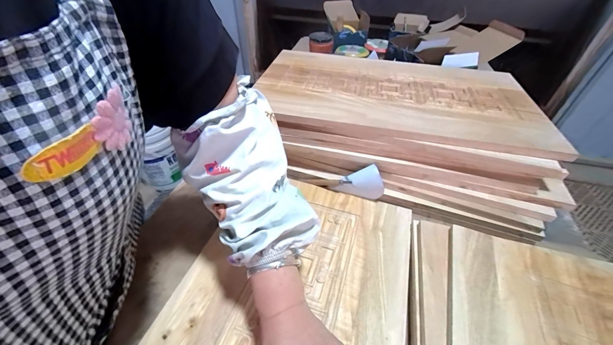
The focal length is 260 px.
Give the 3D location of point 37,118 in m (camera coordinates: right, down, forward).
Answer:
(-0.126, -0.025, 0.124)

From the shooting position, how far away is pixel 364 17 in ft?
3.392

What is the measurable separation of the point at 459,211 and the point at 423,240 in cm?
11.8

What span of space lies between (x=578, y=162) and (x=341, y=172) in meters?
1.846

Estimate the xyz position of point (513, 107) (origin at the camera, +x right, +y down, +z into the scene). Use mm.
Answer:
(397, -125, 507)

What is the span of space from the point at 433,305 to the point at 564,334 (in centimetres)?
14.4

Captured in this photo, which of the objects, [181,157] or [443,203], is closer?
[181,157]

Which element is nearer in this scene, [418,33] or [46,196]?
[46,196]

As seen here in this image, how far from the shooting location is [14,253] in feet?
0.446

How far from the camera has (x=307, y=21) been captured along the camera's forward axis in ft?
5.718

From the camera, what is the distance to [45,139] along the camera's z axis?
0.422 ft

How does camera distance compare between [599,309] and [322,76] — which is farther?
[322,76]

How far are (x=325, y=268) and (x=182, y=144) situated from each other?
0.914ft

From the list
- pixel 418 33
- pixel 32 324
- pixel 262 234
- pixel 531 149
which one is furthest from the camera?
pixel 418 33

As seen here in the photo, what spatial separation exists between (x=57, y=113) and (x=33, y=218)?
0.183 ft

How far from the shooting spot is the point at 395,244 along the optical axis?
0.450 metres

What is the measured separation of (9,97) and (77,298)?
17.7 centimetres

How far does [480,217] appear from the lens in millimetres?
473

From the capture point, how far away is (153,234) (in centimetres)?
47.8

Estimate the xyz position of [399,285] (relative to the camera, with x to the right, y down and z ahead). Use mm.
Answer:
(140, 170, 398)

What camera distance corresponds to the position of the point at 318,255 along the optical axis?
436 millimetres

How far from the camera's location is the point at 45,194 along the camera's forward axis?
134mm

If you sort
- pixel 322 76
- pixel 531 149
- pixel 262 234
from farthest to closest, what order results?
pixel 322 76
pixel 531 149
pixel 262 234
